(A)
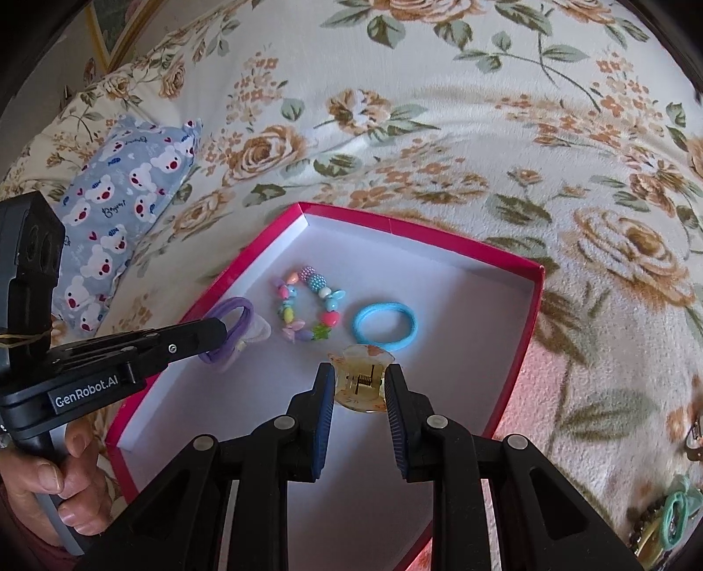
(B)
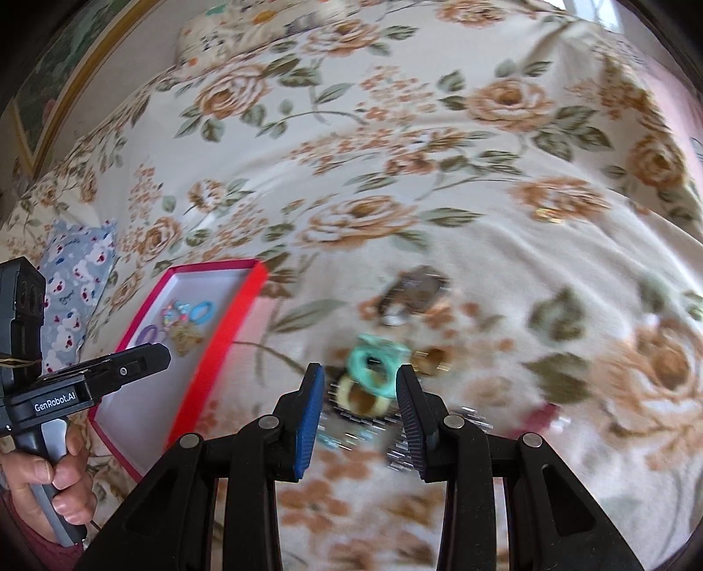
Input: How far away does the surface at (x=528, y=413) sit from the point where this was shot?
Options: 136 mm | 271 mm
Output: 136 mm
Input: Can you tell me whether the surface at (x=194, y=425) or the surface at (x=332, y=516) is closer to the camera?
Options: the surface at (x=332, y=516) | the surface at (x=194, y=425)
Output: the surface at (x=332, y=516)
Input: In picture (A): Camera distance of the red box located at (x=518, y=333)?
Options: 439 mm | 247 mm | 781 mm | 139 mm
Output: 139 mm
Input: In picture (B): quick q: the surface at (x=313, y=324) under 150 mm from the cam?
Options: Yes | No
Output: No
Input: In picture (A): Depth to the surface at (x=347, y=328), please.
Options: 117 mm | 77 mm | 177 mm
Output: 177 mm
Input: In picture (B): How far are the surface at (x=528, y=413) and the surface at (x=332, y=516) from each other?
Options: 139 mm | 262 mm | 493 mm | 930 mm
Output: 139 mm
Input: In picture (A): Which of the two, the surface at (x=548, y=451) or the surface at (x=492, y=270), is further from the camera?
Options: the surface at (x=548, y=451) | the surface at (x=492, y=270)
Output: the surface at (x=492, y=270)
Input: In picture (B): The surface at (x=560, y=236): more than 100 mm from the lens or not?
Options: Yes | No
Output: Yes
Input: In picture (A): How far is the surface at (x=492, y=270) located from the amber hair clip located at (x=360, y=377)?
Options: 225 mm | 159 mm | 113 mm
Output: 113 mm
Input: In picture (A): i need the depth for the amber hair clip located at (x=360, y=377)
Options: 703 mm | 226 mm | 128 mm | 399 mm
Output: 128 mm
